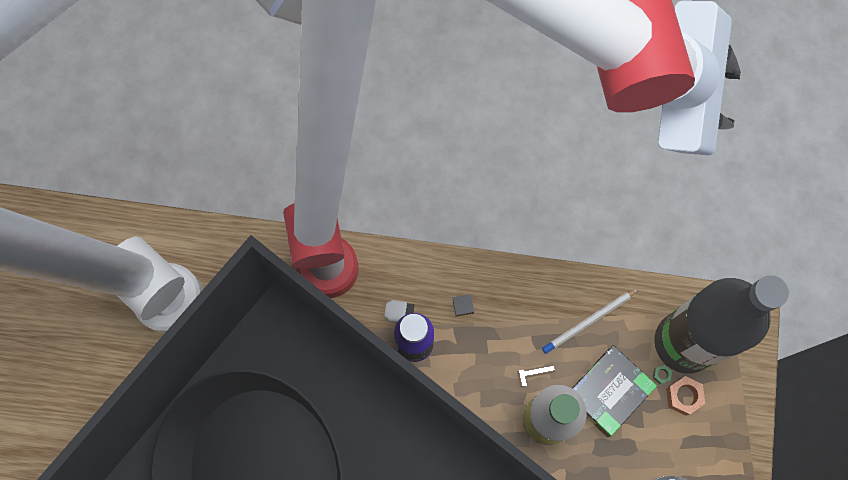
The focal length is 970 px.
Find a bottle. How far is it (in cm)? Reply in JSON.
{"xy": [554, 415], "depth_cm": 99.5}
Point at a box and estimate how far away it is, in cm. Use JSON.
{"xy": [613, 390], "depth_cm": 112.6}
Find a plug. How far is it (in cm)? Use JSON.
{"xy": [397, 310], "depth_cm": 116.4}
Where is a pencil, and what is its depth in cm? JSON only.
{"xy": [587, 322], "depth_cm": 116.6}
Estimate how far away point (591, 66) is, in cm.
222.5
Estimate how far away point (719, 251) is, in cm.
211.4
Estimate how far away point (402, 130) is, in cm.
218.7
